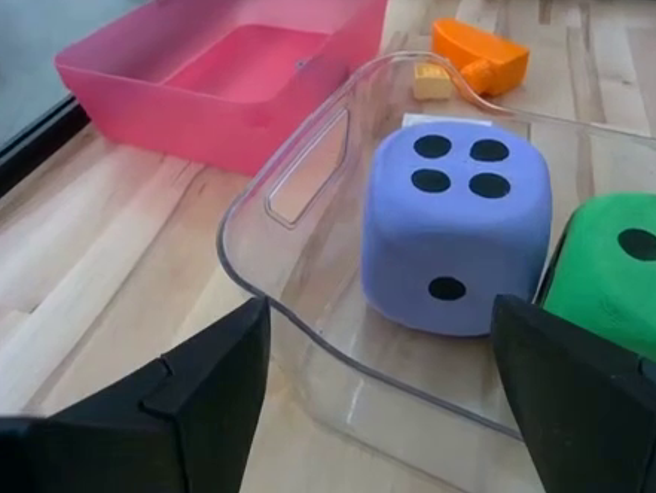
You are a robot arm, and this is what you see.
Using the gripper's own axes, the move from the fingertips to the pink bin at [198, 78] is 0.148 m left, 0.036 m up and 0.388 m forward.
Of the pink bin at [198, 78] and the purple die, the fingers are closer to the purple die.
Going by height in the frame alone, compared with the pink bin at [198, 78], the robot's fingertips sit lower.
